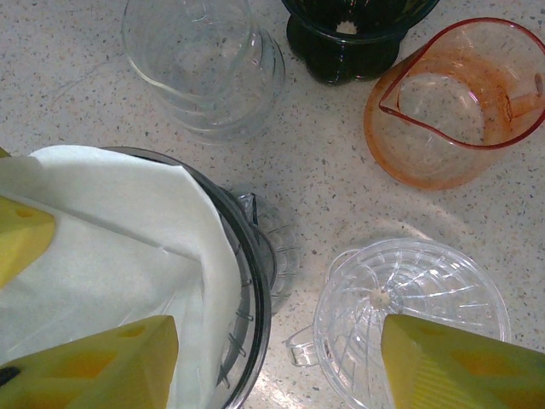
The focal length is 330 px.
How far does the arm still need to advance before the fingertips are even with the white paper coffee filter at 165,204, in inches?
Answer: 1 inch from the fingertips.
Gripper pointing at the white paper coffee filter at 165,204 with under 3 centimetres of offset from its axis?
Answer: No
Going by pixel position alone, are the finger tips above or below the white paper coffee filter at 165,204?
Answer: The finger tips appear below the white paper coffee filter at 165,204 in the 2D image.
